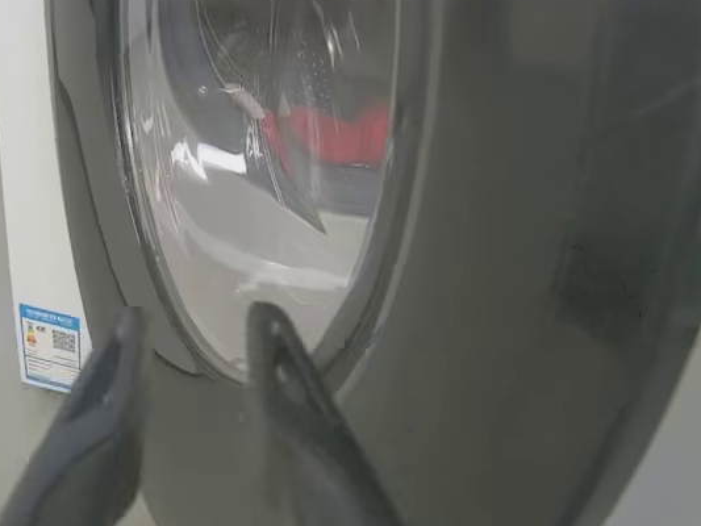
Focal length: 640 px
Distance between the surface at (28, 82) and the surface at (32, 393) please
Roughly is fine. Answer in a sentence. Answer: A straight line from the surface at (28, 82) to the surface at (32, 393) would be 15 inches long.
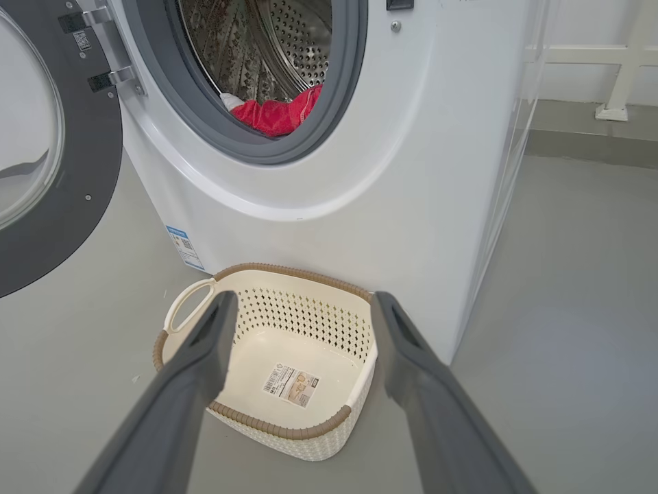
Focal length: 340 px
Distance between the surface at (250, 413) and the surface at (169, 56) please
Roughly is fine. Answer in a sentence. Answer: A straight line from the surface at (250, 413) to the surface at (169, 56) would be 21 inches long.
